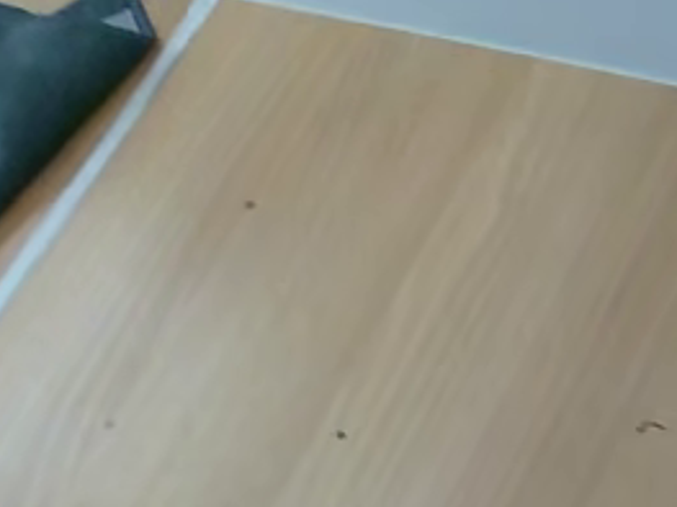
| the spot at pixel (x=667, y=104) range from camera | 42.5 centimeters |
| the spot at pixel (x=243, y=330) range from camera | 44.2 centimeters |
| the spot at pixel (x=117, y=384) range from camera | 45.0 centimeters |
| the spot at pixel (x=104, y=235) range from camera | 50.2 centimeters |
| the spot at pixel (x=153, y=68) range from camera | 55.6 centimeters |
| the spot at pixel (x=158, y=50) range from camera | 56.2 centimeters |
